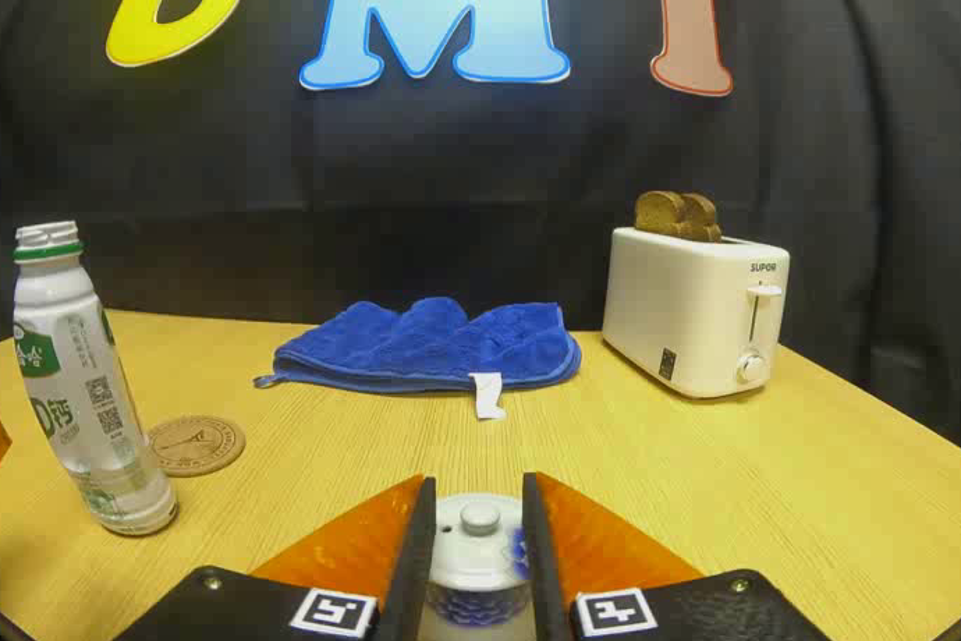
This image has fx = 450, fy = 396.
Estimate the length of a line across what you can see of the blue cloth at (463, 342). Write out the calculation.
True span ≈ 30.7 cm
Edges: (276, 351), (571, 338)
Apparent span = √((571 − 276)² + (351 − 338)²) = 295 px
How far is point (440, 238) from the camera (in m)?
0.622
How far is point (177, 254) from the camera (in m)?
0.611
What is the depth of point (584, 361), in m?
0.497
